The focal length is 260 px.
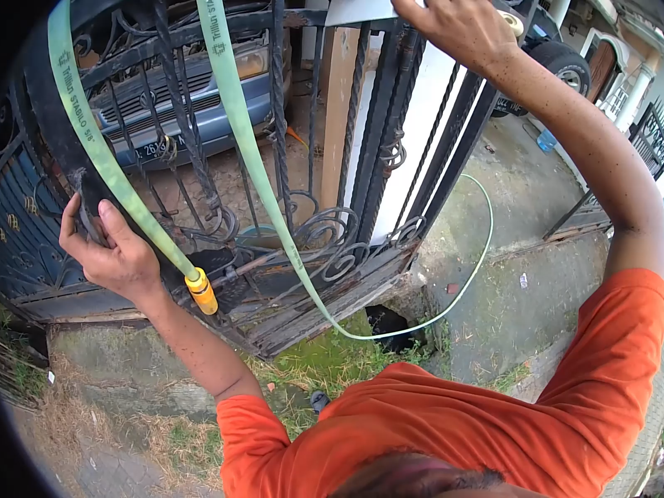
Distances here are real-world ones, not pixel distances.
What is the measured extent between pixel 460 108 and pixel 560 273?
2.232m

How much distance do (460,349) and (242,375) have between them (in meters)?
1.513

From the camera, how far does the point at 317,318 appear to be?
3.413ft

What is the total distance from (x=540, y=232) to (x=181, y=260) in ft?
8.711

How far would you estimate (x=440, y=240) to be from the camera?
5.350 feet

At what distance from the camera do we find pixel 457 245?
1.642m

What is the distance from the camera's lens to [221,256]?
40.6 cm

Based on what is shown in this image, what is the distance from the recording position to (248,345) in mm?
741

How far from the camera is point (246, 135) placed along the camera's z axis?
22.1cm

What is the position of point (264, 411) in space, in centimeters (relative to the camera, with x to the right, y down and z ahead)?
(-10.4, 23.0, 30.1)

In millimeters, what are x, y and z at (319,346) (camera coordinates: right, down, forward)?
(-86, 587, 1461)

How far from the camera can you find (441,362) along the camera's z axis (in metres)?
1.376

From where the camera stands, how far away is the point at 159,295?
21.6 centimetres

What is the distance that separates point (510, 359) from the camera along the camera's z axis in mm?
1387

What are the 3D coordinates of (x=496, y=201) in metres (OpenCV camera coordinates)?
(1.400, -0.413, 1.826)
